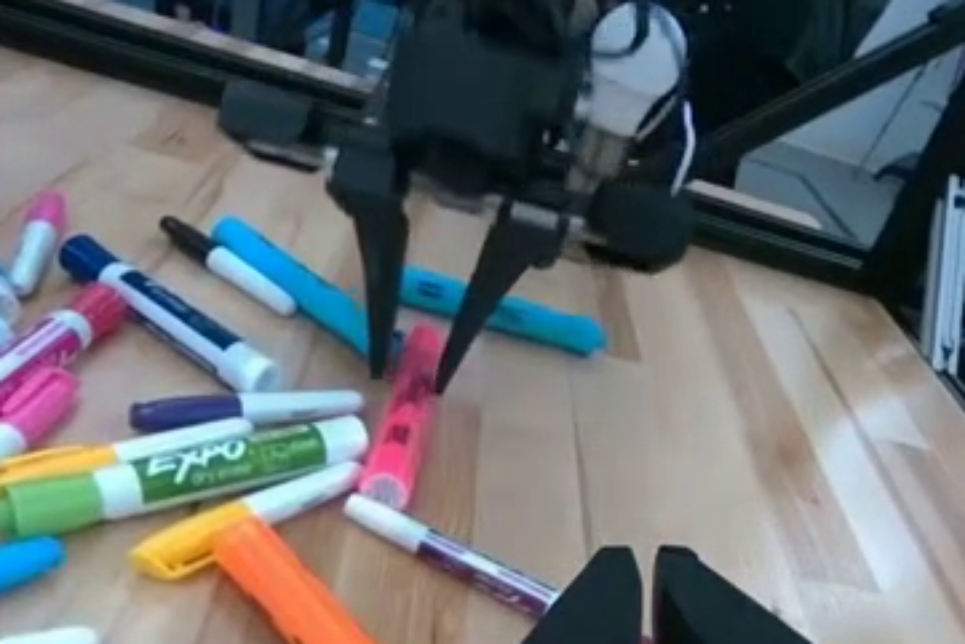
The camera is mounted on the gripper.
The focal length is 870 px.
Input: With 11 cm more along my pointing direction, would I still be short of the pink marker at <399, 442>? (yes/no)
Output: yes
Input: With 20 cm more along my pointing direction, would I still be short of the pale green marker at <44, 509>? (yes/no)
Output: no
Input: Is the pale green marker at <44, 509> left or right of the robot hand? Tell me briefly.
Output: Confirmed: left.
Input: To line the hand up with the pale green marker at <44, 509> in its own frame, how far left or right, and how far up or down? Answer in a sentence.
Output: Go 16.2 cm to the left and 4.8 cm down.
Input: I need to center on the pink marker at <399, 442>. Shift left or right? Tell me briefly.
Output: Left, as far as I can tell.
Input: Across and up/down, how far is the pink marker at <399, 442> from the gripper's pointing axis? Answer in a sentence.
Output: Aligning the claw with the pink marker at <399, 442> in the gripper frame takes 7.5 cm to the left and 5.7 cm down.
